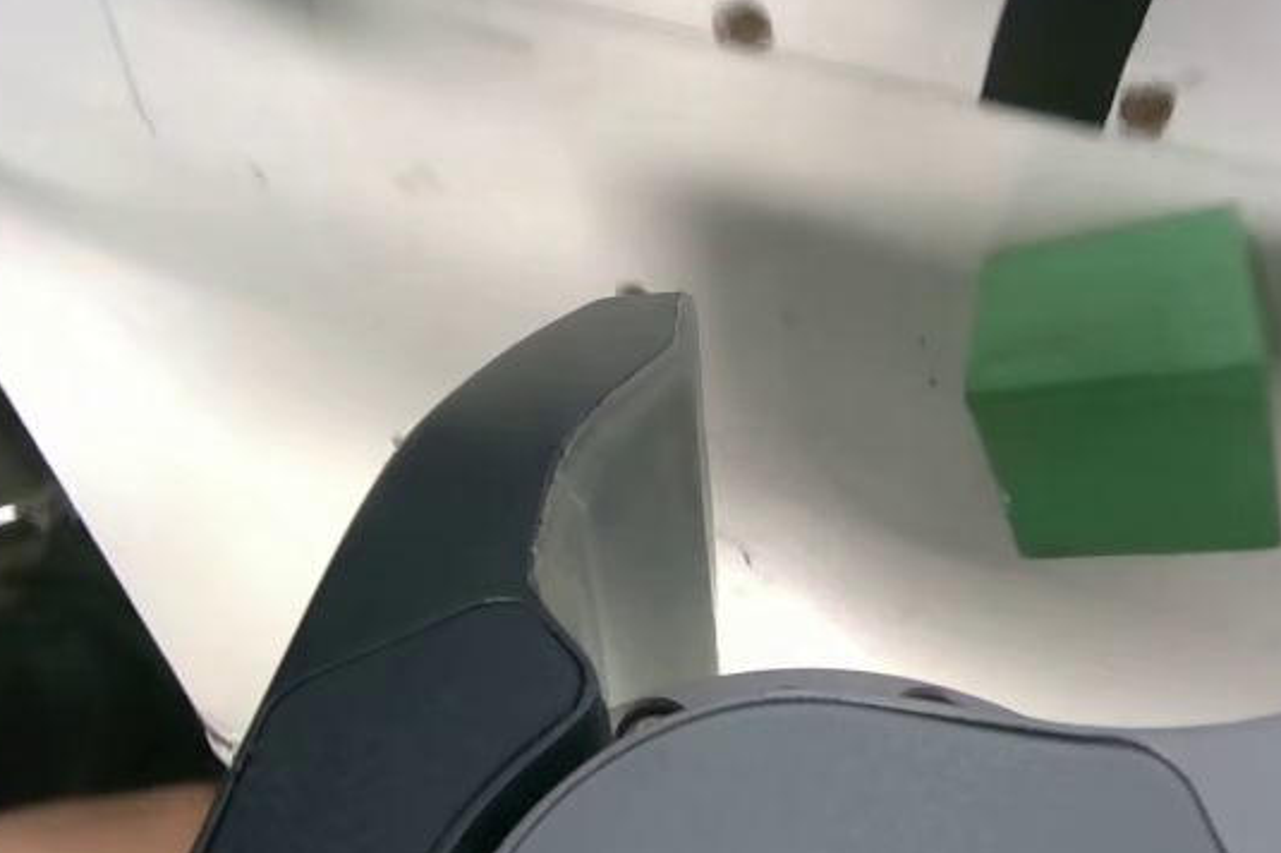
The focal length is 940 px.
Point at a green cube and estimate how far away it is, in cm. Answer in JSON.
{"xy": [1119, 365], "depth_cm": 13.2}
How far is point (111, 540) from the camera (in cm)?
37.2
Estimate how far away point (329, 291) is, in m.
0.230
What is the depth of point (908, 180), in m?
0.164
